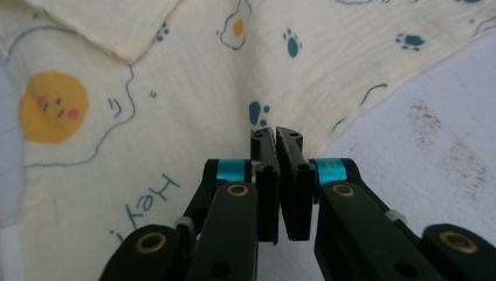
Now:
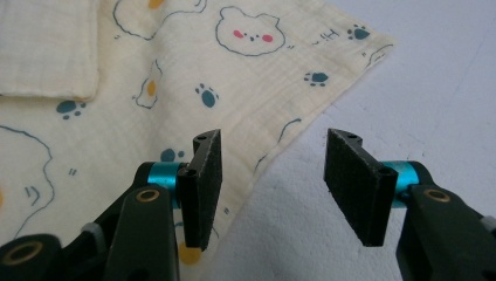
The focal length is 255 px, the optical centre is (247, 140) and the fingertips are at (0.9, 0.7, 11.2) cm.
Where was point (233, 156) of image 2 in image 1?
[309, 114]
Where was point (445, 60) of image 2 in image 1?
out of view
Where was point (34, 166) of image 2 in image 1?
[117, 81]
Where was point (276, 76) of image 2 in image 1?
[365, 32]
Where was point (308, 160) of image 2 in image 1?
[390, 129]
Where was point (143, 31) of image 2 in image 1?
out of view
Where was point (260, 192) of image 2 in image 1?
[334, 152]
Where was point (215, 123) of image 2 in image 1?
[297, 76]
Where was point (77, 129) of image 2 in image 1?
[159, 54]
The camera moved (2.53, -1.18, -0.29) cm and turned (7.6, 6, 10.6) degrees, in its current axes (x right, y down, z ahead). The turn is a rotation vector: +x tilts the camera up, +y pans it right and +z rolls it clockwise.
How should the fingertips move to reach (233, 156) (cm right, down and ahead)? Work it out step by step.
In image 1: (309, 114)
Lens distortion: small
Corrected for the turn = (309, 114) rotated by (-7.6, -6, -10.6) degrees = (279, 140)
Disparity in x = 279 - 233 = 46 px
Pixels from centre = 279 - 247 = 32 px
Depth = (focal length * move right - pixels from centre * move ahead) / disparity = (255 * 2.53 - 32 * (-0.29)) / 46 = (645.15 - (-9.28)) / 46 = 654.43 / 46 = 14.2 cm
Right of the camera = (x - centre x) * depth / focal length = (233 - 247) * 14.2 / 255 = -0.8 cm
Down from the camera = (y - centre y) * depth / focal length = (156 - 140) * 14.2 / 255 = 0.9 cm
Offset = (right, down, depth) - fingertips = (-0.8, 0.9, 14.2) - (0.9, 0.7, 11.2) = (-1.7, 0.2, 3.0) cm
Is that point where the fingertips would close? no
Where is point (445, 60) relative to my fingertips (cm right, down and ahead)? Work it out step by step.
In image 1: out of view, so can't triangulate
Depth by eye ~ 19.0 cm
Right of the camera ~ 14.9 cm
Down from the camera ~ -6.0 cm
Offset = (right, down, depth) - fingertips = (14.9, -6.0, 19.0) - (0.9, 0.7, 11.2) = (14.0, -6.7, 7.8) cm
Is that point where the fingertips would close? no
